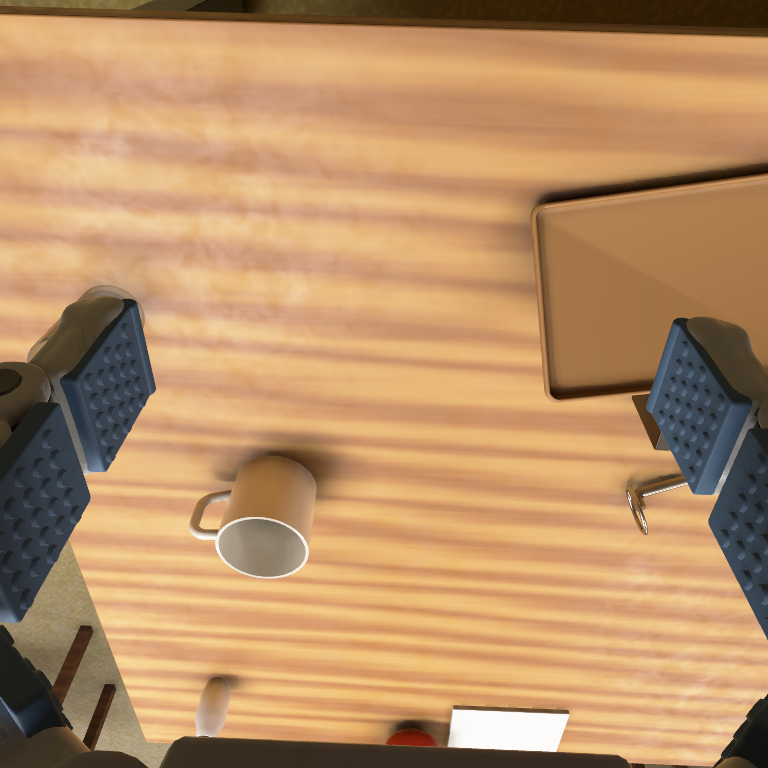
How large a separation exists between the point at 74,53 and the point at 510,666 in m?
0.908

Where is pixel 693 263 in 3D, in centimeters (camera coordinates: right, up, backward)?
(25.8, 10.0, -55.5)

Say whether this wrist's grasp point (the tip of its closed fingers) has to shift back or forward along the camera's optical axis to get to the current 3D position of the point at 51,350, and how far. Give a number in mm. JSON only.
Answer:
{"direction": "back", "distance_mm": 23}

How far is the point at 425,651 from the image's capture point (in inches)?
37.52

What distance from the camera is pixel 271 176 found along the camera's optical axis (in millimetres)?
554

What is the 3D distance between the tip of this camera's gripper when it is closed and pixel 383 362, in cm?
52.1

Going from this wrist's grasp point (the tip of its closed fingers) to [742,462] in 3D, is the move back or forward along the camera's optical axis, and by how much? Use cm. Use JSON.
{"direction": "back", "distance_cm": 3.4}

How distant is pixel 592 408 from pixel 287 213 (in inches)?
14.23

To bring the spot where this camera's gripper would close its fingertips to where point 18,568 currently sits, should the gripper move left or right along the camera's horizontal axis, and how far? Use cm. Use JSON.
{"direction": "left", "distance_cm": 5.7}

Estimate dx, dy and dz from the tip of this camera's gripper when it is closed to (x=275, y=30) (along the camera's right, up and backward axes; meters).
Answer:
(-0.083, 0.253, -0.350)

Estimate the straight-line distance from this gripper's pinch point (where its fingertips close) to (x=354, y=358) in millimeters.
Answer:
520

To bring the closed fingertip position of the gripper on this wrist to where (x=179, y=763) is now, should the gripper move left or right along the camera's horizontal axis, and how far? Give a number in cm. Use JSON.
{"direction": "left", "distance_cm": 2.0}

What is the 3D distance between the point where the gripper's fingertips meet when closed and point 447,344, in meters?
0.510

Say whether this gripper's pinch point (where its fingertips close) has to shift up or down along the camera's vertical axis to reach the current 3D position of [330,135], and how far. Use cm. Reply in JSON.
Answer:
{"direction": "up", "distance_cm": 19.2}

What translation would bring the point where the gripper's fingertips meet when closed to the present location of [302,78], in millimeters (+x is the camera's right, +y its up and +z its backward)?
(-66, 226, -368)

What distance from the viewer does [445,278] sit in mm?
604

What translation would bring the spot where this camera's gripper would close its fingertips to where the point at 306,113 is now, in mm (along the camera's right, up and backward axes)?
(-65, 205, -383)

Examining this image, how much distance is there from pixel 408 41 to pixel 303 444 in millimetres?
410

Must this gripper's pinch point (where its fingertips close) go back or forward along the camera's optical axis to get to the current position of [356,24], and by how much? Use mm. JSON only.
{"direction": "forward", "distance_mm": 346}

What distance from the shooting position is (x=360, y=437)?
2.359 ft
